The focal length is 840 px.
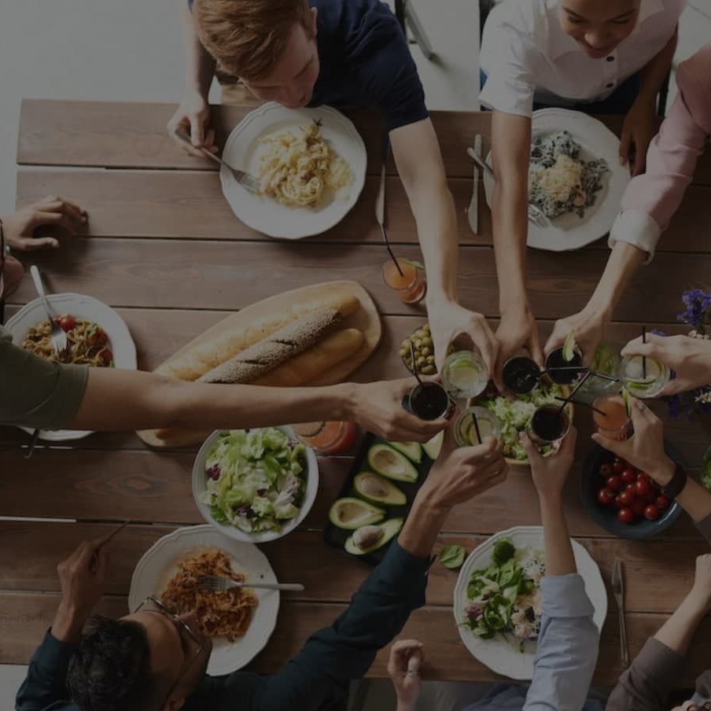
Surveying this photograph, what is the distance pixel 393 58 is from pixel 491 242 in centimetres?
54

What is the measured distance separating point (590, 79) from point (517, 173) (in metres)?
0.44

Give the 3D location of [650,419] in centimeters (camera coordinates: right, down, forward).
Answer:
(68, 15, 195)

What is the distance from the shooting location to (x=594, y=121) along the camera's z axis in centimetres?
225

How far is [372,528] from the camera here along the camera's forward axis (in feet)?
6.92

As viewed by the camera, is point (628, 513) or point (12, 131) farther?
point (12, 131)

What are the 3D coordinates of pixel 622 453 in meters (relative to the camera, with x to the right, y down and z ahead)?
(0.63, 0.23, 1.98)

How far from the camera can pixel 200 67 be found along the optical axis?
241 centimetres

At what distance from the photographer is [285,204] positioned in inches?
89.8

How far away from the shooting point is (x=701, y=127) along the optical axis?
6.96ft

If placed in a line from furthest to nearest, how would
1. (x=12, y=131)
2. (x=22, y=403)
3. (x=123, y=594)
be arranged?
(x=12, y=131), (x=123, y=594), (x=22, y=403)

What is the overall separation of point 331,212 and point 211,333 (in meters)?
0.46

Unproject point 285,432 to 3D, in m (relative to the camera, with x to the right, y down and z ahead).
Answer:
(-0.18, 0.20, 2.17)

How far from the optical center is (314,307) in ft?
7.22

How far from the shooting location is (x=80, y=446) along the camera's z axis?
225cm

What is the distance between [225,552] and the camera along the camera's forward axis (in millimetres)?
2166

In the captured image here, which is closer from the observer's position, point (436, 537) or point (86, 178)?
point (436, 537)

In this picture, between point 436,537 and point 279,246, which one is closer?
point 436,537

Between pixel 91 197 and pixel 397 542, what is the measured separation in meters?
1.28

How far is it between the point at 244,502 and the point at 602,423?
896 millimetres

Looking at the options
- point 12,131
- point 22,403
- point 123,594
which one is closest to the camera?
point 22,403

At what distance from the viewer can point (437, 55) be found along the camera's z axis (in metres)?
3.55

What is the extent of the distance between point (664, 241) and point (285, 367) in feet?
3.45
